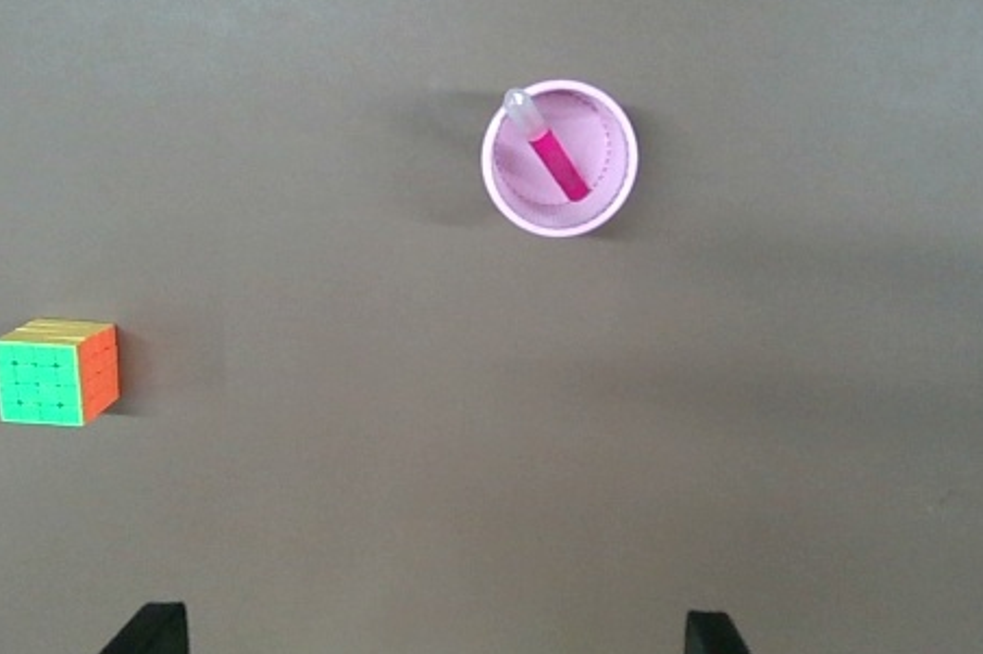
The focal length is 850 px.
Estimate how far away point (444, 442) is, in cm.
64.6
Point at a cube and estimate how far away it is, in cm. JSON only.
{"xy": [55, 366], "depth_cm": 57.3}
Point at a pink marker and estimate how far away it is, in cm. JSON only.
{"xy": [518, 105], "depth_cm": 46.7}
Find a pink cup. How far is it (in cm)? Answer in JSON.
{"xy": [523, 179], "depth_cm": 58.2}
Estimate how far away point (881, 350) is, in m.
0.617
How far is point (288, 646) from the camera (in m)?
0.703
